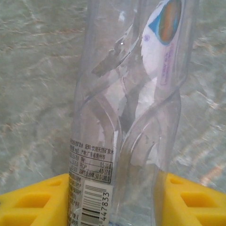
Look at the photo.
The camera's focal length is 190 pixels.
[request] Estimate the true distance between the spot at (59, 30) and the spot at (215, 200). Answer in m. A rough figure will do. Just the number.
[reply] 0.13
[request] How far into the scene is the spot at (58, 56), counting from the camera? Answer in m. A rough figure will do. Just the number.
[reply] 0.13
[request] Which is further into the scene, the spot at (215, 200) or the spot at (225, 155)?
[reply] spot at (225, 155)
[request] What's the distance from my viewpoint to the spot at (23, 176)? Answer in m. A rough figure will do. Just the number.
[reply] 0.12
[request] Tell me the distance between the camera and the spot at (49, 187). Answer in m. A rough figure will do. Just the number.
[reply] 0.07
